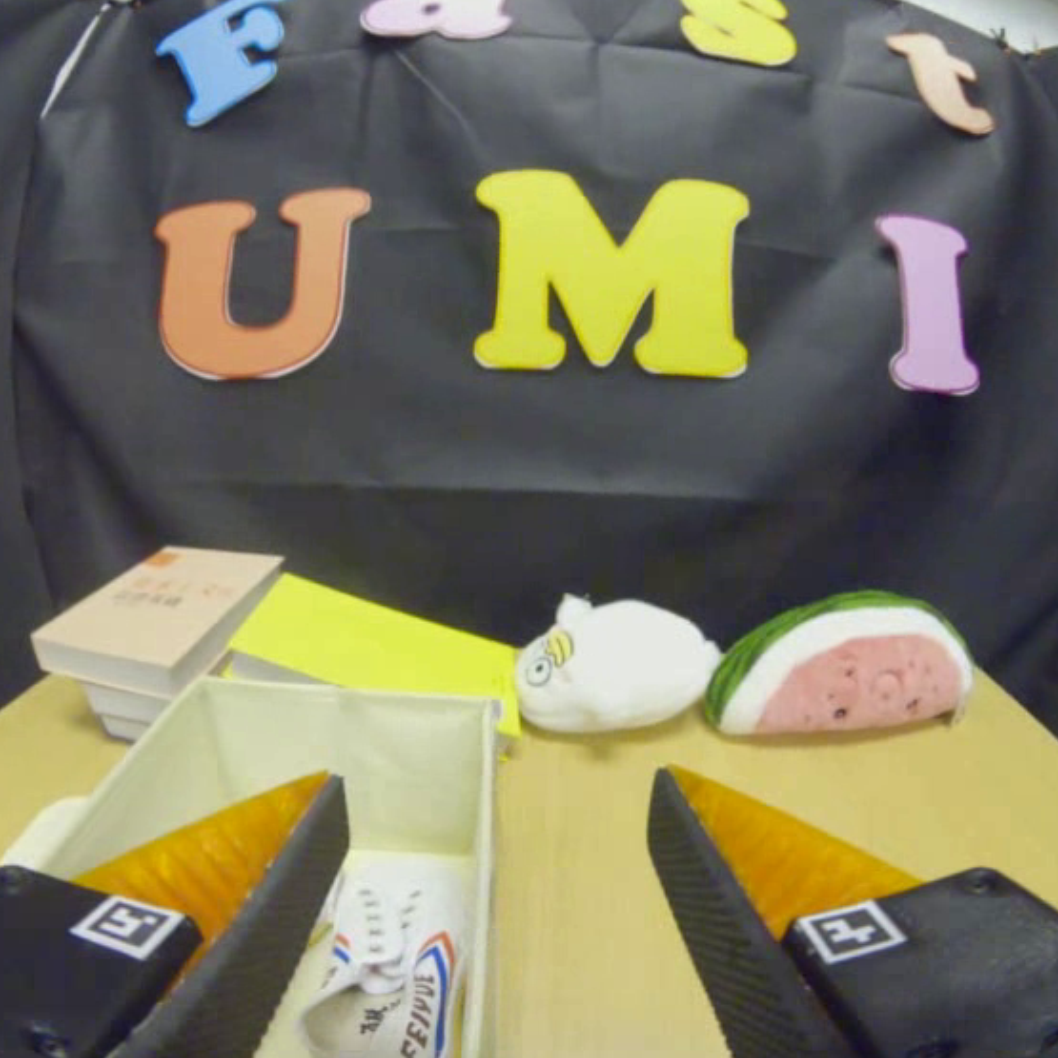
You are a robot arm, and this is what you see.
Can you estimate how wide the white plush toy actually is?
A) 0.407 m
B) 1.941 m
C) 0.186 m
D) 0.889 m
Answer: C
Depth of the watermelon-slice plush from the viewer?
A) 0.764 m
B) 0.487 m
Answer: B
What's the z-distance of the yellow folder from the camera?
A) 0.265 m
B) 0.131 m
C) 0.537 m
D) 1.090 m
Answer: C
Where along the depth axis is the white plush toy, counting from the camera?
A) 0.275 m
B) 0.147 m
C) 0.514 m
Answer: C
